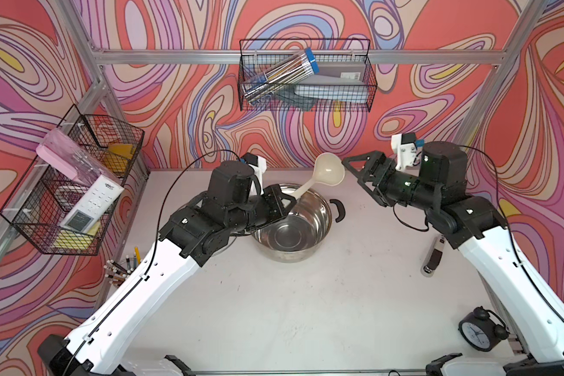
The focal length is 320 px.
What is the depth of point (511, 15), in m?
0.841
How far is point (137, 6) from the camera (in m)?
0.825
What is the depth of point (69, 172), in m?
0.684
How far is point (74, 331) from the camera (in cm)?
40.6
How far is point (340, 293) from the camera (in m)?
0.919
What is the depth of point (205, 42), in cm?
90.5
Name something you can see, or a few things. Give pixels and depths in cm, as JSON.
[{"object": "tube of straws blue cap", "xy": [303, 65], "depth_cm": 78.9}, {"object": "grey white box in basket", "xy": [343, 81], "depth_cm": 90.0}, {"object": "yellow object in basket", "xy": [117, 155], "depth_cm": 79.2}, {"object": "pink box in basket", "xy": [57, 146], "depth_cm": 75.2}, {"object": "black alarm clock", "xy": [469, 326], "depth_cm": 81.3}, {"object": "white remote control", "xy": [99, 197], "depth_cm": 69.3}]
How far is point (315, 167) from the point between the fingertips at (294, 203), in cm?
18.0
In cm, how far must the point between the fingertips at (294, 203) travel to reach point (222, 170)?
23.2
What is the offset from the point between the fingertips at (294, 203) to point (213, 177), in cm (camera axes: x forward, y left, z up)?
-19.2, 13.5, 4.3
